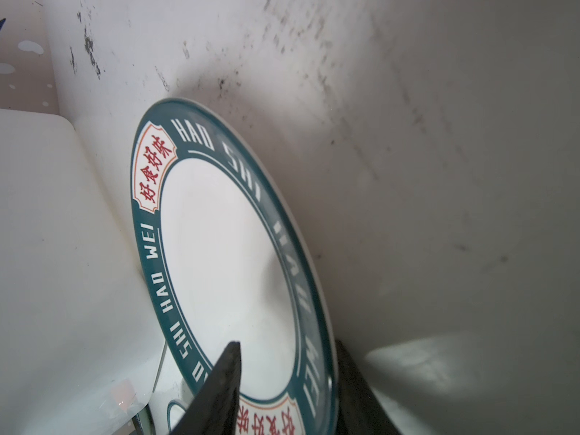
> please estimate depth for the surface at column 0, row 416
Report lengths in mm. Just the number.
154
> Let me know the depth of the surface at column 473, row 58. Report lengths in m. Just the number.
0.050
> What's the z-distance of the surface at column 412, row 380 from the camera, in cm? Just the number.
7.7
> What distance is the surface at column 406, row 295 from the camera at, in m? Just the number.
0.072
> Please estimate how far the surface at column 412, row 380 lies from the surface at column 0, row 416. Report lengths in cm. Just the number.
24.6
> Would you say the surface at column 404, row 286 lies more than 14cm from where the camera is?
No.
